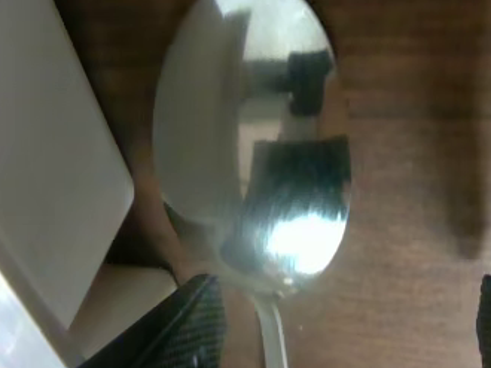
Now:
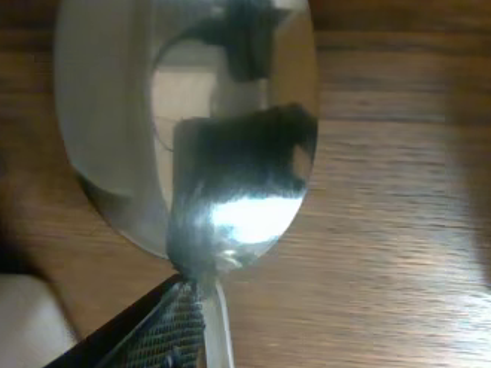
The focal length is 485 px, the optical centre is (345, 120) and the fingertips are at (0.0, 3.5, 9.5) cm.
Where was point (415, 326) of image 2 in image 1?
[418, 311]
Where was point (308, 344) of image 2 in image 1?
[332, 329]
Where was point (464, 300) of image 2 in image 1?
[458, 286]
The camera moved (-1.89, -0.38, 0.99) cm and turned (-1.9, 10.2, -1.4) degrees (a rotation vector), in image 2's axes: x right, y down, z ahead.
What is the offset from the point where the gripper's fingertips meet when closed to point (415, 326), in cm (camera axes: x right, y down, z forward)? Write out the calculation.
Same point in image 1: (418, 311)
Lens distortion: small
Without the rotation = (418, 311) rotated by (1.9, -10.2, 1.4) degrees = (326, 291)
Disparity in x = 326 − 415 = -89 px
Pixels from centre = 326 − 345 = -19 px
Depth = (focal length × move right − pixels from centre × move ahead) / disparity = (485 × (-1.89) − (-19) × 0.99) / (-89) = (-916.65 − (-18.81)) / (-89) = -897.84 / (-89) = 10.1 cm
Right of the camera = (x − centre x) × depth / focal length = (415 − 345) × 10.1 / 485 = 1.5 cm
Down from the camera = (y − centre y) × depth / focal length = (326 − 120) × 10.1 / 485 = 4.3 cm
Offset = (right, down, depth) − fingertips = (1.5, 4.3, 10.1) − (0.0, 3.5, 9.5) = (1.5, 0.8, 0.6) cm
Between the fingers? maybe
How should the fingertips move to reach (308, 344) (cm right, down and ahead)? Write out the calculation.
Same point in image 1: (332, 329)
Lens distortion: small
Without the rotation = (332, 329) rotated by (1.9, -10.2, 1.4) degrees = (240, 313)
Disparity in x = 240 − 308 = -68 px
Pixels from centre = 240 − 345 = -105 px
Depth = (focal length × move right − pixels from centre × move ahead) / disparity = (485 × (-1.89) − (-105) × 0.99) / (-68) = (-916.65 − (-103.95)) / (-68) = -812.7 / (-68) = 12.0 cm
Right of the camera = (x − centre x) × depth / focal length = (308 − 345) × 12.0 / 485 = -0.9 cm
Down from the camera = (y − centre y) × depth / focal length = (344 − 120) × 12.0 / 485 = 5.5 cm
Offset = (right, down, depth) − fingertips = (-0.9, 5.5, 12.0) − (0.0, 3.5, 9.5) = (-0.9, 2.0, 2.5) cm
Between the fingers? no
